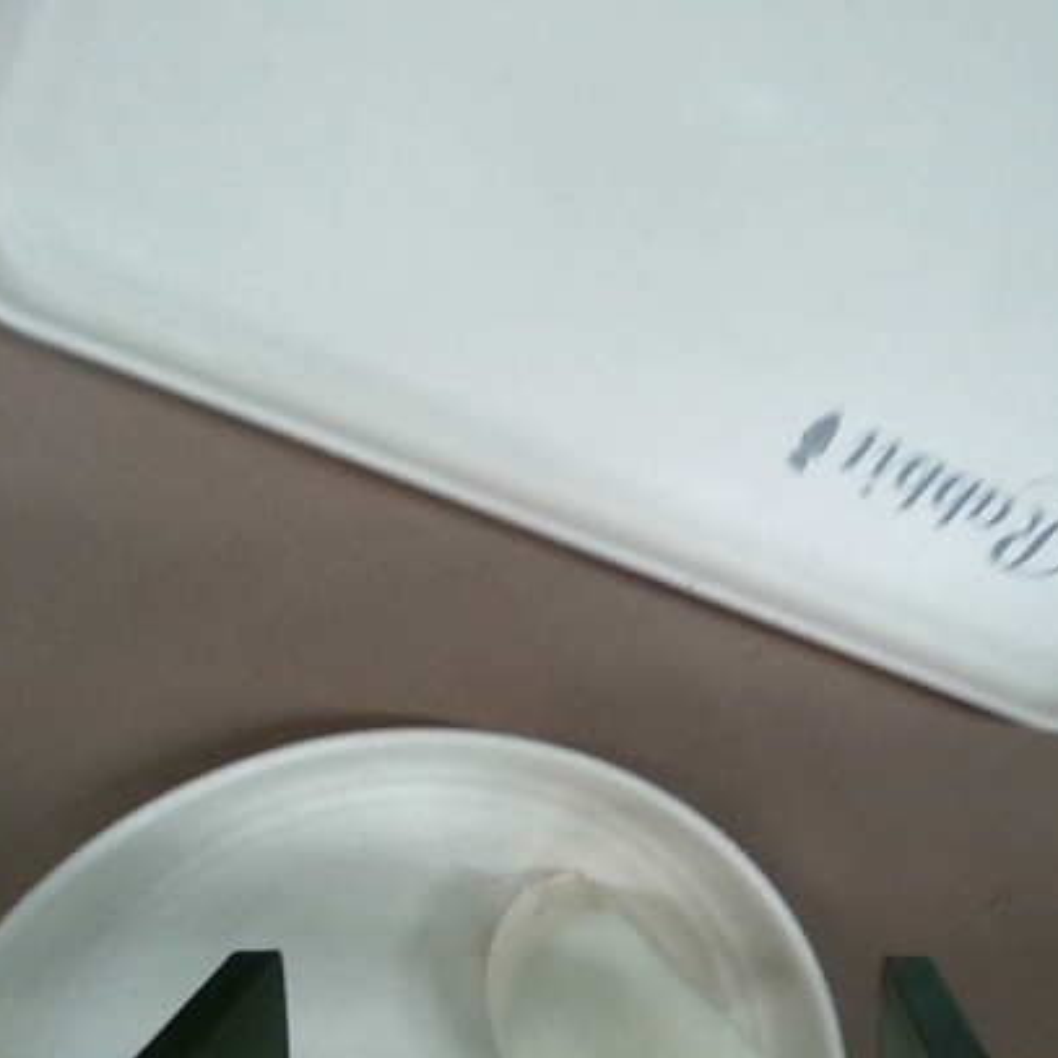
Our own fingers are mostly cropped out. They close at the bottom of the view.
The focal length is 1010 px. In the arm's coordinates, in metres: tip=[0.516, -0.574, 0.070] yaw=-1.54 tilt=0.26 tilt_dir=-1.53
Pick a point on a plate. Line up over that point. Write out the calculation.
Plate: pixel (367, 856)
Going straight down, the gripper lands at: (536, 917)
Gap right in the image ≈ -0.034 m
Gap up in the image ≈ 0.012 m
Image right, in the arm's axes = (cos(yaw), sin(yaw)) = (cos(-1.54), sin(-1.54)) = (0.031, -1.000)
Image up, in the arm's axes = (-sin(yaw), cos(yaw)) = (1.000, 0.031)
Move = gap right × image right + gap up × image up = -0.034 × (0.031, -1.000) + 0.012 × (1.000, 0.031) = (0.011, 0.034) m
Target = tip + move = (0.516, -0.574) + (0.011, 0.034) = (0.527, -0.540) m
Length of the move = √(0.011² + 0.034²) = 0.036 m
Already lined up (within 0.02 m)? 0.036 ≥ 0.02, so no
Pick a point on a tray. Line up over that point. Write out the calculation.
Tray: pixel (872, 323)
Going straight down, the gripper lands at: (536, 917)
Gap right in the image ≈ 0.091 m
Gap up in the image ≈ 0.130 m
Image right, in the arm's axes = (cos(yaw), sin(yaw)) = (cos(-1.54), sin(-1.54)) = (0.031, -1.000)
Image up, in the arm's axes = (-sin(yaw), cos(yaw)) = (1.000, 0.031)
Move = gap right × image right + gap up × image up = 0.091 × (0.031, -1.000) + 0.130 × (1.000, 0.031) = (0.133, -0.087) m
Target = tip + move = (0.516, -0.574) + (0.133, -0.087) = (0.649, -0.661) m
Length of the move = √(0.133² + (-0.087)²) = 0.159 m
Already lined up (within 0.02 m)? 0.159 ≥ 0.02, so no
